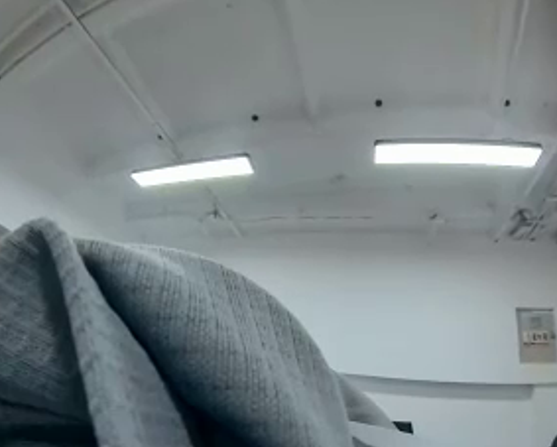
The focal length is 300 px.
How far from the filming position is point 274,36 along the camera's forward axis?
2108mm

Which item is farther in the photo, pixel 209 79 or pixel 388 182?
pixel 388 182

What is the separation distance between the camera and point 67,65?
2283 mm

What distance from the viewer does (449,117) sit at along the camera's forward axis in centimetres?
238.3

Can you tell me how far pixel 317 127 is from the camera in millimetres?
2695

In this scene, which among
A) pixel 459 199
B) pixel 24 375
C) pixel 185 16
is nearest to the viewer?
pixel 24 375

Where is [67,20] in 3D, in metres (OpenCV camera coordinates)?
(-1.597, -1.682, 1.841)

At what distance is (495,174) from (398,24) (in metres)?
1.757

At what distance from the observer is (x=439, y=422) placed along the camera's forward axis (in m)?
2.280

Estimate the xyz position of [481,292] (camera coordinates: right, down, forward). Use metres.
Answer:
(2.159, 0.659, 2.792)

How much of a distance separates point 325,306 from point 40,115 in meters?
3.912

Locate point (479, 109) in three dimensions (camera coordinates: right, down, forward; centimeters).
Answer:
(168.6, -99.9, 226.1)

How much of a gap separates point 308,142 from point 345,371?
2293mm

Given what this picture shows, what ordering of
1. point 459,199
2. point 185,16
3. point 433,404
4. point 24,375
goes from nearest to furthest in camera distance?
point 24,375
point 185,16
point 433,404
point 459,199

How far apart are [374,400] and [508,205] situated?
2400 mm

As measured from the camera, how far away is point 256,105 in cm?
262.4

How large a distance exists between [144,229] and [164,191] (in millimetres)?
826

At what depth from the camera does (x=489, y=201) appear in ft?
9.132

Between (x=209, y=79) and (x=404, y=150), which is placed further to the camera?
(x=209, y=79)

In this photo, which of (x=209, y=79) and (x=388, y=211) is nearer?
(x=209, y=79)

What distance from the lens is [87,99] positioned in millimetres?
2610

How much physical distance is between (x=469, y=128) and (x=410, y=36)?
3.265ft

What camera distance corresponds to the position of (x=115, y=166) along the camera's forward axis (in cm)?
324.5
